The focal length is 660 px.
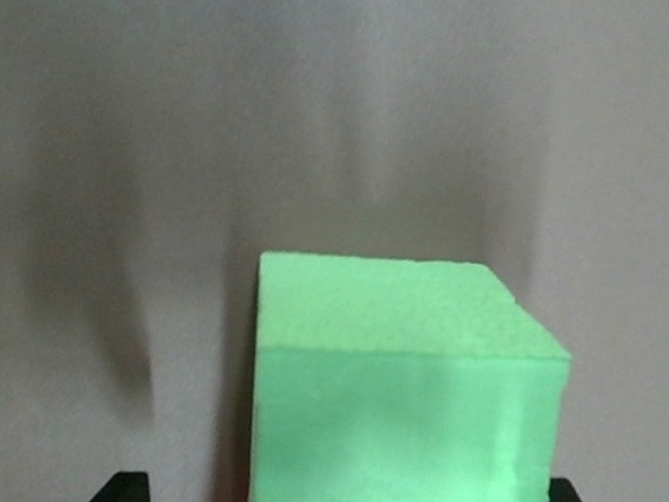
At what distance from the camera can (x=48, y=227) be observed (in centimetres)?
16.2

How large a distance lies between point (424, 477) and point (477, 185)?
0.259 ft

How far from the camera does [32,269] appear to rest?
6.48 inches

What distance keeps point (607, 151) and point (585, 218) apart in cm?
1.9

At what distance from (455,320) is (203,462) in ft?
0.291

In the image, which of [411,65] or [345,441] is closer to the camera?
[345,441]

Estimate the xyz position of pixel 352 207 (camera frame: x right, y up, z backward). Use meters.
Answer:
(0.005, 0.011, -0.168)

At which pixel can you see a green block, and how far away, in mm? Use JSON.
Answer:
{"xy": [399, 443], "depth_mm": 122}

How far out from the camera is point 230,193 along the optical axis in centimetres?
16.5

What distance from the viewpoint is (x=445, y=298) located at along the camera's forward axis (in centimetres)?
14.7

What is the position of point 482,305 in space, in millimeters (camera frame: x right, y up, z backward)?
(34, -12, -146)

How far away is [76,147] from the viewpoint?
0.520ft

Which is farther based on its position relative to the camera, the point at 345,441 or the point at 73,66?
the point at 73,66

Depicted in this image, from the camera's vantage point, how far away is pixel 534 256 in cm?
17.6

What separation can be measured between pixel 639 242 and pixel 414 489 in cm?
10.1

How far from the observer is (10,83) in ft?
0.504

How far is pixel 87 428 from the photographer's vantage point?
176 mm
